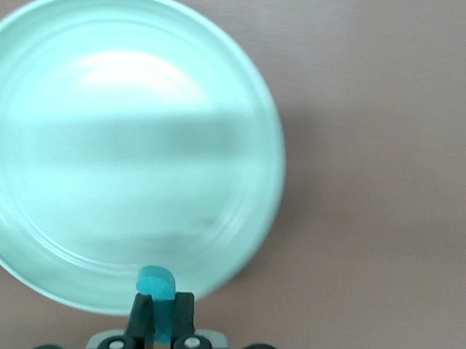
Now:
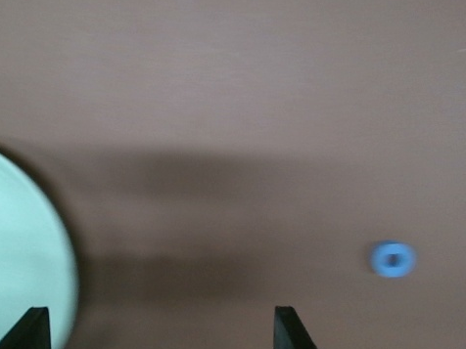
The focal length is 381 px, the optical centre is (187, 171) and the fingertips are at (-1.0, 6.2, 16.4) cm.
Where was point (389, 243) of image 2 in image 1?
out of view
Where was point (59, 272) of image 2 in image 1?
[258, 126]
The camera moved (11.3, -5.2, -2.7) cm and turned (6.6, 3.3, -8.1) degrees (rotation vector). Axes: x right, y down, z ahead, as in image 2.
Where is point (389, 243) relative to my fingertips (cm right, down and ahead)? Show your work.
Same point in image 1: out of view, so can't triangulate
Estimated depth ≈ 26.2 cm
Right of the camera = (x - centre x) * depth / focal length = (389 - 187) * 26.2 / 381 = 13.9 cm
Down from the camera = (y - centre y) * depth / focal length = (243 - 171) * 26.2 / 381 = 5.0 cm
From the fingertips = (right, down, depth) - fingertips = (13.9, 5.0, 26.2) - (-1.0, 6.2, 16.4) = (14.9, -1.2, 9.8) cm
Between the fingers? no
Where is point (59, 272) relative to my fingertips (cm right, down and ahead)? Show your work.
Same point in image 1: (258, 126)
Lens distortion: small
With the camera's turn undone = (258, 126) rotated by (-6.6, -3.3, 8.1) degrees = (238, 179)
Disparity in x = 238 - 59 = 179 px
Pixels from centre = 238 - 187 = 51 px
Depth = (focal length * move right - pixels from centre * move ahead) / disparity = (381 * 11.3 - 51 * (-2.7)) / 179 = (4305.3 - (-137.7)) / 179 = 4443 / 179 = 24.8 cm
Right of the camera = (x - centre x) * depth / focal length = (59 - 187) * 24.8 / 381 = -8.3 cm
Down from the camera = (y - centre y) * depth / focal length = (272 - 171) * 24.8 / 381 = 6.6 cm
From the fingertips = (right, down, depth) - fingertips = (-8.3, 6.6, 24.8) - (-1.0, 6.2, 16.4) = (-7.3, 0.4, 8.4) cm
Between the fingers? no
